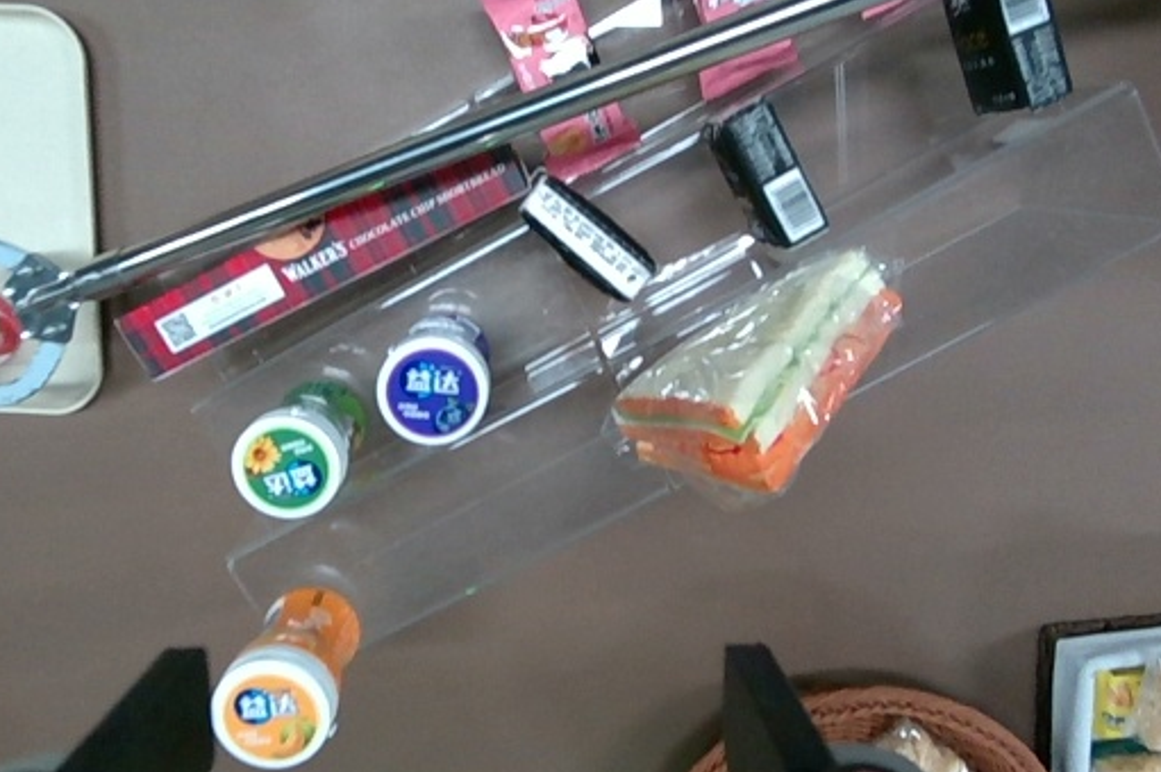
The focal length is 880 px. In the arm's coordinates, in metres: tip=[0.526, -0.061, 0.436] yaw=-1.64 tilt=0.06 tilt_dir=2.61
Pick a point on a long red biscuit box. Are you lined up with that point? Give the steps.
Long red biscuit box: pixel (326, 264)
Spot straight below the gripper: (534, 321)
Gap right in the picture ≈ -0.111 m
Gap up in the picture ≈ 0.045 m
Picture right, in the arm's axes = (cos(yaw), sin(yaw)) = (cos(-1.64), sin(-1.64)) = (-0.069, -0.998)
Picture up, in the arm's axes = (-sin(yaw), cos(yaw)) = (0.998, -0.069)
Move = gap right × picture right + gap up × picture up = -0.111 × (-0.069, -0.998) + 0.045 × (0.998, -0.069) = (0.053, 0.108) m
New position = tip + move = (0.526, -0.061) + (0.053, 0.108) = (0.579, 0.047) m
Distance to move = √(0.053² + 0.108²) = 0.120 m
Lined up (within 0.02 m)? 0.120 ≥ 0.02, so no
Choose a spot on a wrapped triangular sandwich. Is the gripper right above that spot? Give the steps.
Wrapped triangular sandwich: pixel (762, 387)
Spot straight below the gripper: (534, 321)
Gap right in the picture ≈ 0.096 m
Gap up in the picture ≈ 0.002 m
Picture right, in the arm's axes = (cos(yaw), sin(yaw)) = (cos(-1.64), sin(-1.64)) = (-0.069, -0.998)
Picture up, in the arm's axes = (-sin(yaw), cos(yaw)) = (0.998, -0.069)
Move = gap right × picture right + gap up × picture up = 0.096 × (-0.069, -0.998) + 0.002 × (0.998, -0.069) = (-0.005, -0.096) m
New position = tip + move = (0.526, -0.061) + (-0.005, -0.096) = (0.521, -0.157) m
Distance to move = √((-0.005)² + (-0.096)²) = 0.096 m
Lined up (within 0.02 m)? 0.096 ≥ 0.02, so no
